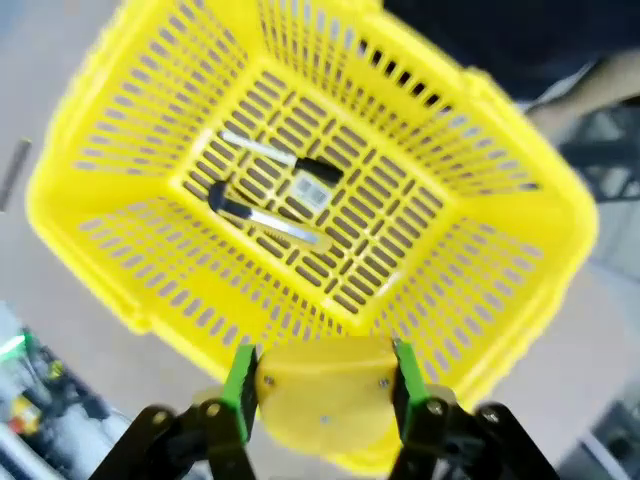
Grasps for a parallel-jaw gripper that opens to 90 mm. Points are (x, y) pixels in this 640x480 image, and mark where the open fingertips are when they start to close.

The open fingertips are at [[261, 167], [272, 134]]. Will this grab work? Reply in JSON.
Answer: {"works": true}

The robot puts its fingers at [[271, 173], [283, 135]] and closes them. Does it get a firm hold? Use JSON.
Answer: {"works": true}

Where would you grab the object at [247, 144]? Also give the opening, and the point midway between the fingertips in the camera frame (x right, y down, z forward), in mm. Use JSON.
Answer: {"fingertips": [[275, 170], [287, 141]], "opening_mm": 33, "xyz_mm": [-41, -98, 378]}

